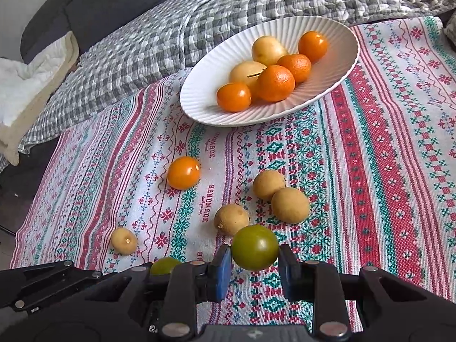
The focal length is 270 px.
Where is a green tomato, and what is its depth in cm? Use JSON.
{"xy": [255, 244], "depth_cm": 13.3}
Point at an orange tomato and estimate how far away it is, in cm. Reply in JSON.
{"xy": [183, 174], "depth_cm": 25.3}
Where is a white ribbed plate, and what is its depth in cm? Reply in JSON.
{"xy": [209, 75], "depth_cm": 31.8}
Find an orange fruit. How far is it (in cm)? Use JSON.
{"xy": [299, 64], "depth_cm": 24.8}
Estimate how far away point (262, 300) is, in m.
0.177
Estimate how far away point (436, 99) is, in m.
0.201
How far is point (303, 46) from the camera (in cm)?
25.6
